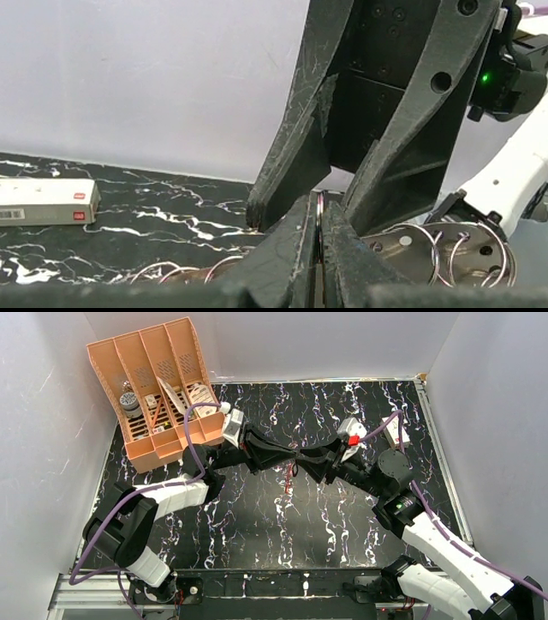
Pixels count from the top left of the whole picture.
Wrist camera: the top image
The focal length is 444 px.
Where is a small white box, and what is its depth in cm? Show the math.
Position in the image: (38, 202)
Endpoints: (41, 178), (42, 225)
Apparent size = √((42 − 41)² + (225 − 178)²) = 47 px
Actual size ≈ 6.0 cm
Distance = focal length × actual size / apparent size = 444 × 6.0 / 47 = 56.7 cm
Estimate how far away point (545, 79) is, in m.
0.32
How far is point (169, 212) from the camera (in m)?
0.61
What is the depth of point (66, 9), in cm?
60.7
